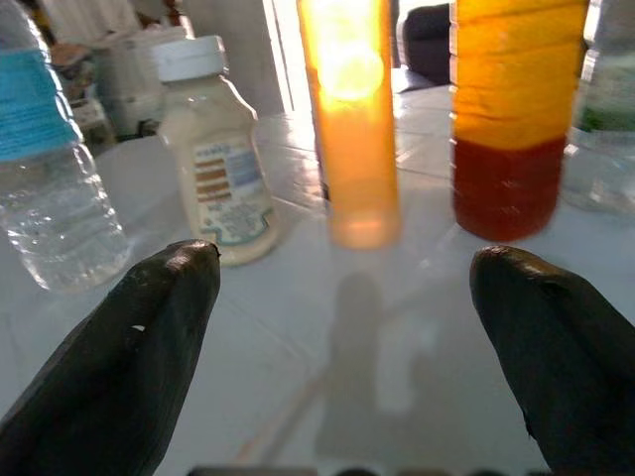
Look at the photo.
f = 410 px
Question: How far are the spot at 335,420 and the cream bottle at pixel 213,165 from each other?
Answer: approximately 15.5 centimeters

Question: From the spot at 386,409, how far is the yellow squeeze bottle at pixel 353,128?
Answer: approximately 14.9 centimeters

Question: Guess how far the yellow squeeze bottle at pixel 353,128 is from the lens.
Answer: approximately 23.1 centimeters

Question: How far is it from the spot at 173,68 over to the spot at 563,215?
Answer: approximately 26.0 centimeters

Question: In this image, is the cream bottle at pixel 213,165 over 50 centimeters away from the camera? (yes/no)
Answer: no

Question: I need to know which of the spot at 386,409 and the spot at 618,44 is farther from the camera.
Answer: the spot at 618,44

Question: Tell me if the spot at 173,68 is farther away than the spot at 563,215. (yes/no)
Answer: no

